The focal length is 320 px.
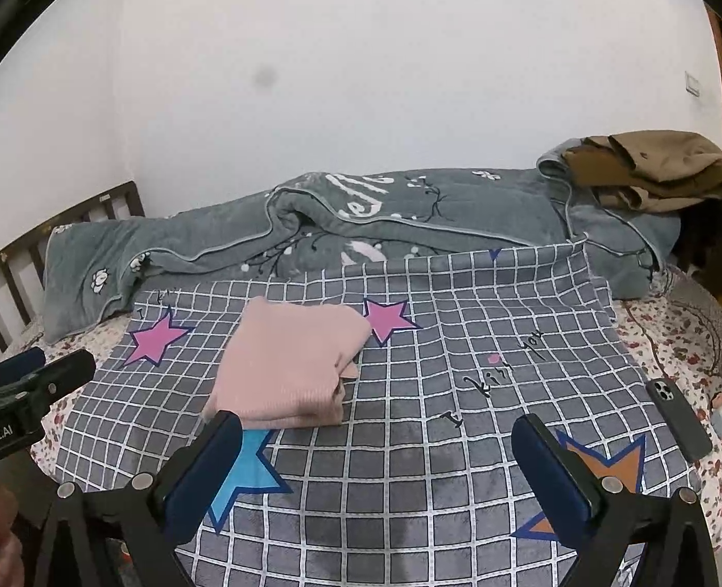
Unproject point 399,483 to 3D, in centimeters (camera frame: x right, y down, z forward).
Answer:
(3.7, 19.0, 27.8)

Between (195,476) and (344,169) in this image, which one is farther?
(344,169)

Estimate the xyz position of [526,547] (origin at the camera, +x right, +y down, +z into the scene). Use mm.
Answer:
(158, 241, 201)

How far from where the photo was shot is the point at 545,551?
191 millimetres

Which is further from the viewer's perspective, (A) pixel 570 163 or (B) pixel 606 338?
(A) pixel 570 163

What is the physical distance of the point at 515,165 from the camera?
85.0 centimetres

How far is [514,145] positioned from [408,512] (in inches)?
38.53

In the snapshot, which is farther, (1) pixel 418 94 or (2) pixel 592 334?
(1) pixel 418 94

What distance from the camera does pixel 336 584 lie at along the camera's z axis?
0.209 meters

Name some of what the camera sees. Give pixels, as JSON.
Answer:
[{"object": "dark phone", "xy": [679, 419]}]

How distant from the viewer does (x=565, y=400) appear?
1.055 ft

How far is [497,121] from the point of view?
0.805m

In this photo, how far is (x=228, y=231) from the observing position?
28.31 inches

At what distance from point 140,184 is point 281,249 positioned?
0.939 meters

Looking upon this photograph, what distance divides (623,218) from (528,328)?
0.350 meters

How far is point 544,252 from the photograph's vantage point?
53.7 cm

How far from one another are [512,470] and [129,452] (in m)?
0.497

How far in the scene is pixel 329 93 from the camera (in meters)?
0.849
